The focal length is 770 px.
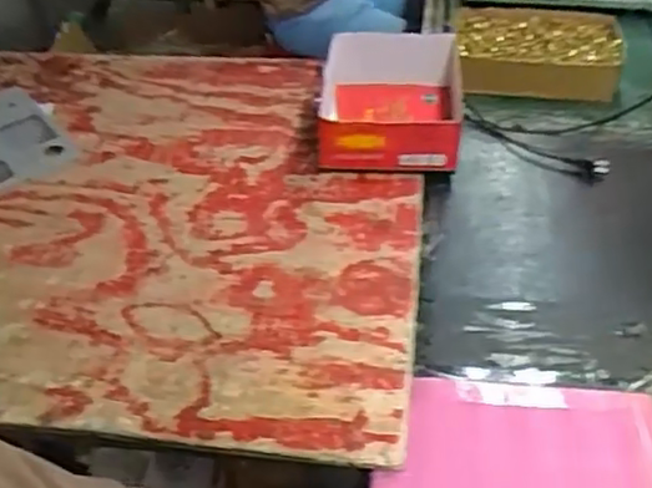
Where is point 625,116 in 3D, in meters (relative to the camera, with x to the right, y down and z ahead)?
(0.488, -0.208, 1.261)

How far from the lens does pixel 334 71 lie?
136.0 centimetres

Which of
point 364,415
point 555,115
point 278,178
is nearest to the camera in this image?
point 364,415

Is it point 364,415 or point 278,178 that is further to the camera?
point 278,178

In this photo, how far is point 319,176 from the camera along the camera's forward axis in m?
1.144

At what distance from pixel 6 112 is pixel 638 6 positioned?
49.07 inches

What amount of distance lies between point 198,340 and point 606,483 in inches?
18.36

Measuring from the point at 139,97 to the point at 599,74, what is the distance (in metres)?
0.799

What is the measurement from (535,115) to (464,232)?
13.20 inches

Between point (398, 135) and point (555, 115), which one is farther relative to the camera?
point (555, 115)

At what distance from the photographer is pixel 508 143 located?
1225 millimetres

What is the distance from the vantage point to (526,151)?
120.5 centimetres

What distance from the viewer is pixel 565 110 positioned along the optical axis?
4.221 ft

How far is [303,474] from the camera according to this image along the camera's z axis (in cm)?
103.7

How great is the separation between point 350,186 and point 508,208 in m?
0.227

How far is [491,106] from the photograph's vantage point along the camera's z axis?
1.320m

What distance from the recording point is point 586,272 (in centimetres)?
99.3

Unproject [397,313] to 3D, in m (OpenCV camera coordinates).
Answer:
(0.085, 0.083, 0.927)

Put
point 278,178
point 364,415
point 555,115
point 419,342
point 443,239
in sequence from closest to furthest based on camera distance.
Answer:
point 364,415 → point 419,342 → point 443,239 → point 278,178 → point 555,115

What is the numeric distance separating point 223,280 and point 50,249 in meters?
0.258

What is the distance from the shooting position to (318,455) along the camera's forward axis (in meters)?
0.784

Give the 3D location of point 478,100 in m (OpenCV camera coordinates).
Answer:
(0.263, -0.249, 1.339)

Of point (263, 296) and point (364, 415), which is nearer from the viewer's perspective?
point (364, 415)
